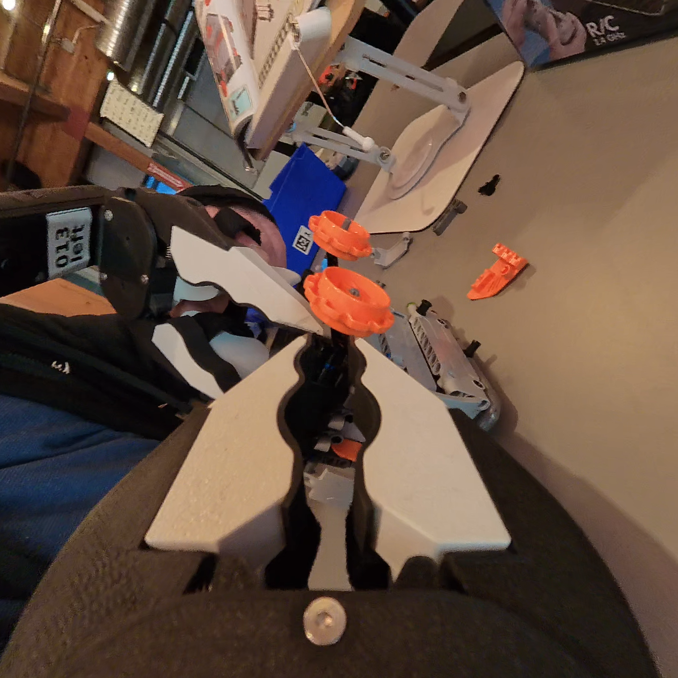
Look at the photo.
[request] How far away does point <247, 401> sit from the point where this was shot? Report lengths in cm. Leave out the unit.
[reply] 9
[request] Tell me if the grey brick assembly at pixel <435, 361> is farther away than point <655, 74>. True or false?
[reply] False.
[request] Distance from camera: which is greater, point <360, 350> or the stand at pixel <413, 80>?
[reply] stand at pixel <413, 80>
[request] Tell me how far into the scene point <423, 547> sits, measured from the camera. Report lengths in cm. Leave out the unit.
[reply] 6
